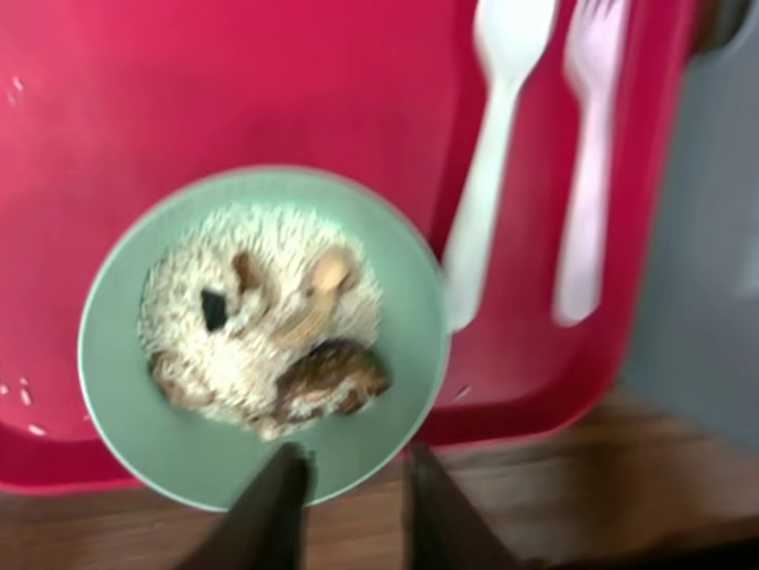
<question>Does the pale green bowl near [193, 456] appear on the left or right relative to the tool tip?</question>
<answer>Going by the photo, left.</answer>
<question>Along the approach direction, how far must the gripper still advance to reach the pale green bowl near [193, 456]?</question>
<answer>0.072 m in the pointing direction.</answer>
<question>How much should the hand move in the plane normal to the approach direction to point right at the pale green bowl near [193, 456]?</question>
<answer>Move 0.061 m left and 0.068 m down.</answer>
